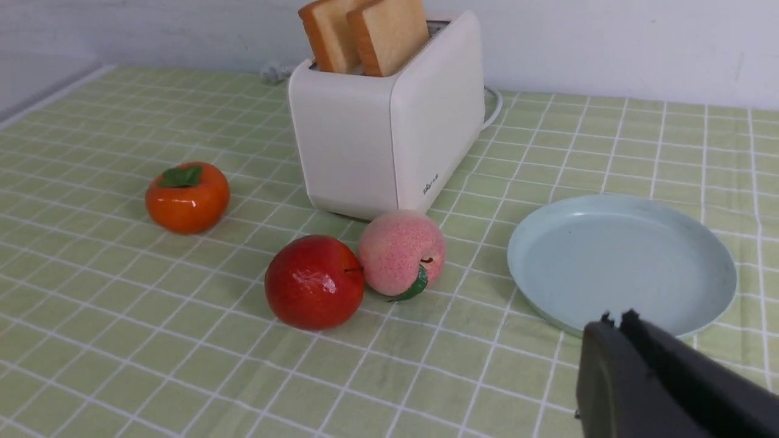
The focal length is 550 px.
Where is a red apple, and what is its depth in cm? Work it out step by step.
Position in the image: (314, 283)
Opposite edges: (270, 306), (358, 262)
Span in the image = √((358 - 270)² + (306 - 262)²) = 98 px
Physical span ≈ 8.2 cm
Distance from the camera = focal length · physical span / span in the image = 550 · 8.2 / 98 = 46.0 cm
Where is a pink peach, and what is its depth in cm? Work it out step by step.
Position in the image: (401, 252)
Opposite edges: (361, 265), (444, 237)
Span in the image = √((444 - 361)² + (265 - 237)²) = 88 px
Physical span ≈ 7.6 cm
Distance from the camera = focal length · physical span / span in the image = 550 · 7.6 / 88 = 47.5 cm
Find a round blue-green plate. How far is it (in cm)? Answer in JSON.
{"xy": [621, 261], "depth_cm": 50.5}
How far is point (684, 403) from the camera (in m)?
0.082
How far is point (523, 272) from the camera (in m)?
0.506
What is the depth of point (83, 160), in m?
0.799
